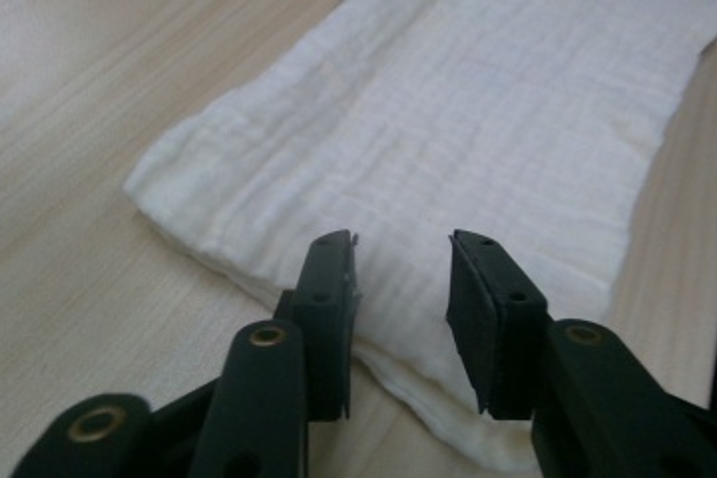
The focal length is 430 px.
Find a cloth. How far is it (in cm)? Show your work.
Pixel: (449, 114)
Edges: (265, 73), (626, 241)
Size in the image = √((626 - 265)² + (241 - 73)²) = 398 px
True size ≈ 14.2 cm
Distance from the camera = focal length · true size / size in the image = 430 · 14.2 / 398 = 15.3 cm
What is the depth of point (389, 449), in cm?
11.2
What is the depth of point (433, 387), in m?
0.120
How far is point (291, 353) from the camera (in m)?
0.064
